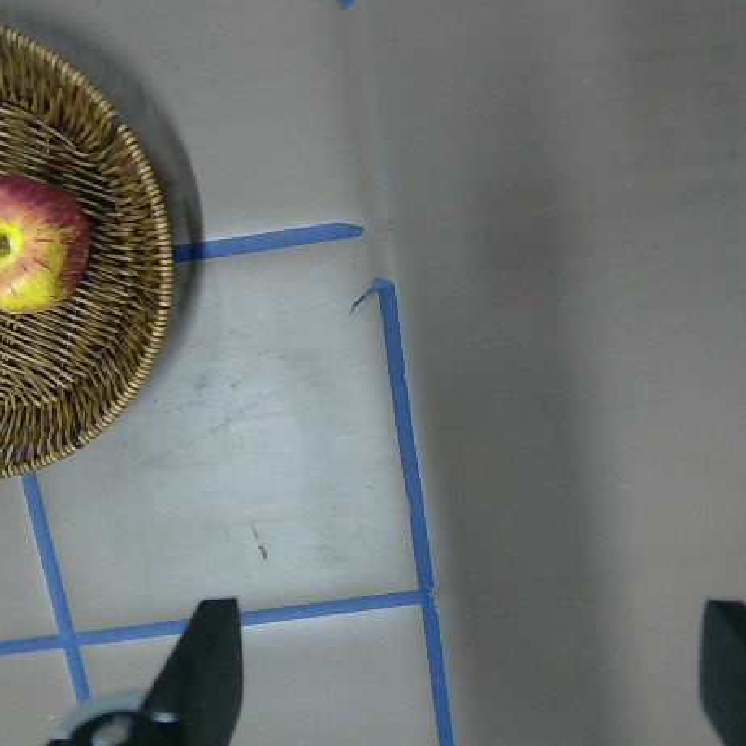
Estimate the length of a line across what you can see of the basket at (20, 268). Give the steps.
Actual span ≈ 23.2 cm
Opposite edges: (20, 34), (20, 473)
Span in pixels = 473 - 34 = 439 px
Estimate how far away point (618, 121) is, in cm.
42.5
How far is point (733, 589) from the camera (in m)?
0.483
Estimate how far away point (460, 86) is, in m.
0.421
